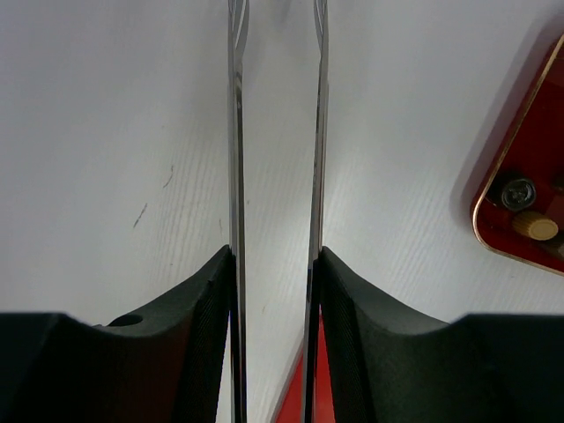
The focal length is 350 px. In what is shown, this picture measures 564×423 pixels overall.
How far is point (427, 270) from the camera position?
27.6 cm

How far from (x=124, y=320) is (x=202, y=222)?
202 millimetres

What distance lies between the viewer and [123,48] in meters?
0.242

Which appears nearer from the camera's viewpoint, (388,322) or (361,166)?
(388,322)

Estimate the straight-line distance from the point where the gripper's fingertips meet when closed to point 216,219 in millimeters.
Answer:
133

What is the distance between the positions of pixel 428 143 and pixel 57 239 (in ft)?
0.992

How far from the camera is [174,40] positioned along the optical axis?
0.239m

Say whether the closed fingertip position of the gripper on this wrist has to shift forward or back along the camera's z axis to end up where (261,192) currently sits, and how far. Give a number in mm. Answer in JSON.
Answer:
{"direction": "forward", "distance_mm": 116}

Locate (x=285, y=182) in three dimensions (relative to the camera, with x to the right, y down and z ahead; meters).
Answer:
(0.002, -0.023, 0.262)

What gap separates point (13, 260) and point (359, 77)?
0.317m

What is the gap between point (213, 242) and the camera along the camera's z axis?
0.910 feet

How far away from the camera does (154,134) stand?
0.843 feet

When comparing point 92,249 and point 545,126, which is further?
point 92,249

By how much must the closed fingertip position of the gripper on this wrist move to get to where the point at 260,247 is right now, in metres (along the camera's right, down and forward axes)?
(-0.014, 0.009, 0.127)

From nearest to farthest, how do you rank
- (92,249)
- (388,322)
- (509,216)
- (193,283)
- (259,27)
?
(388,322), (193,283), (259,27), (509,216), (92,249)

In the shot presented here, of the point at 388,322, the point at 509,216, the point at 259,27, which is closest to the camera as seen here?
the point at 388,322

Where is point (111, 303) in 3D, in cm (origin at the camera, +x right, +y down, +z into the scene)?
(-14.8, 7.8, 29.7)

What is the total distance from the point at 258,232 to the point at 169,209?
7.2 centimetres

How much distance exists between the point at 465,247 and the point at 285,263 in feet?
0.465

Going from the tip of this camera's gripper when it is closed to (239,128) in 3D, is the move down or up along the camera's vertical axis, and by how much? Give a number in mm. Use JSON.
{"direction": "up", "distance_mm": 80}

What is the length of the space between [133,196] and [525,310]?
1.084ft

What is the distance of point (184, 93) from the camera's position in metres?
0.248

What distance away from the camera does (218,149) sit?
0.846 feet

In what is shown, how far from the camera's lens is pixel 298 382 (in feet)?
1.013

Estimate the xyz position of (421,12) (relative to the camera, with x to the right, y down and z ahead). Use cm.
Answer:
(9.3, -13.4, 22.8)

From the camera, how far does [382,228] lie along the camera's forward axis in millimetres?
268
